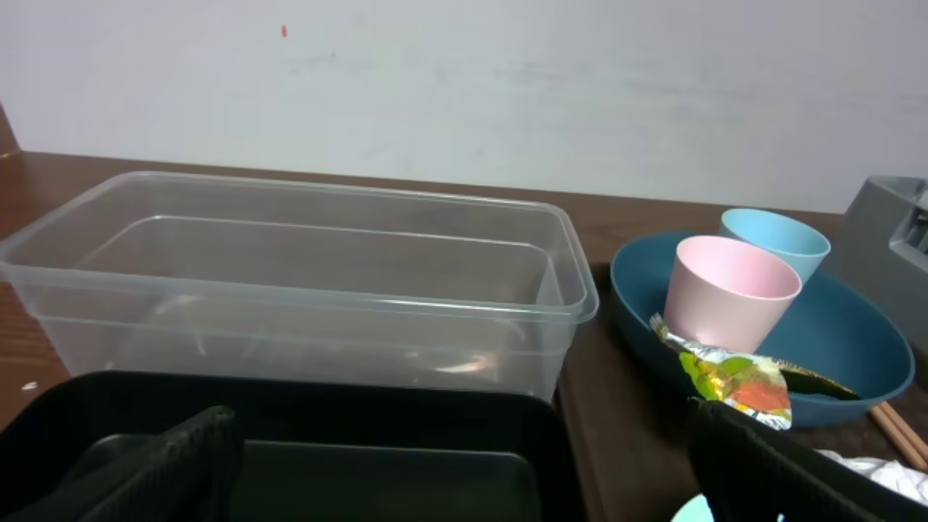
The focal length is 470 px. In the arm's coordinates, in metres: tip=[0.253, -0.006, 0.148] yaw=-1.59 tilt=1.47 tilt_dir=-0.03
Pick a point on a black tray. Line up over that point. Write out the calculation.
Black tray: at (376, 434)
Where the gripper would land: below the image
Gap right in the image: about -0.035 m
Gap up in the image: about 0.112 m
Image right, in the arm's axes = (cos(yaw), sin(yaw)) = (cos(-1.59), sin(-1.59)) = (-0.019, -1.000)
Image up, in the arm's axes = (-sin(yaw), cos(yaw)) = (1.000, -0.019)
Move = gap right * image right + gap up * image up = -0.035 * (-0.019, -1.000) + 0.112 * (1.000, -0.019) = (0.113, 0.033) m
New position = tip + move = (0.253, -0.006) + (0.113, 0.033) = (0.366, 0.027) m
Length of the move = sqrt(0.113^2 + 0.033^2) = 0.118 m
Lined up already (within 0.02 m)? 0.118 >= 0.02, so no
